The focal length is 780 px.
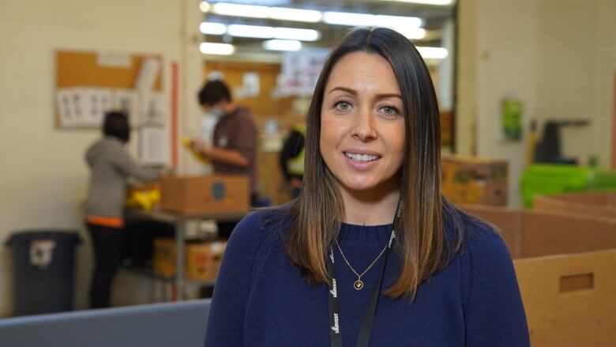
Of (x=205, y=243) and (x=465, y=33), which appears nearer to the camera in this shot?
(x=205, y=243)

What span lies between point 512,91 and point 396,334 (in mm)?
6951

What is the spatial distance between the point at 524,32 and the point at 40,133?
4.83 m

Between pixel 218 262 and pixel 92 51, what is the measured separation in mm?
1922

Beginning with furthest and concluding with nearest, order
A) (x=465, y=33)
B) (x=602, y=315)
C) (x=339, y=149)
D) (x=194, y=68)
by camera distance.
(x=465, y=33) > (x=194, y=68) > (x=602, y=315) > (x=339, y=149)

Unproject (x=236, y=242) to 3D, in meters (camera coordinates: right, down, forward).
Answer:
(-0.13, 0.13, 1.46)

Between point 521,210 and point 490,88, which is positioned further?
point 490,88

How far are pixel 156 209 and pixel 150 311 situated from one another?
144 inches

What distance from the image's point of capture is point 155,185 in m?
5.79

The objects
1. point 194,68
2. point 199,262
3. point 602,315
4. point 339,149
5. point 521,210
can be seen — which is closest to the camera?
point 339,149

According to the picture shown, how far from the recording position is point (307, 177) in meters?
1.50

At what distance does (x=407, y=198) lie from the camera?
4.62 ft

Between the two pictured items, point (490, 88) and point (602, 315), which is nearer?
point (602, 315)

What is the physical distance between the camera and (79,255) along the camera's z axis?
5969 mm

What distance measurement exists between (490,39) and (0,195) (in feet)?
15.5

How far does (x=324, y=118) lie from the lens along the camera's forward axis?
1.43 m

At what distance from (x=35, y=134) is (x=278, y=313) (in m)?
4.82

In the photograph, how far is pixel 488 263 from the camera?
53.1 inches

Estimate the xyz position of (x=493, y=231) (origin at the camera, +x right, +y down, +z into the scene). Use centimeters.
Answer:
(33, 10, 141)

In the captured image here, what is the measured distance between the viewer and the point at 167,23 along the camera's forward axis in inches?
243

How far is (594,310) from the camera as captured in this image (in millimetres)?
1720

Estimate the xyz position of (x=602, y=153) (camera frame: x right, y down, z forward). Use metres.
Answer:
(2.79, -0.19, 7.38)

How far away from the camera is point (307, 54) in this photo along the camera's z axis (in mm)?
9406
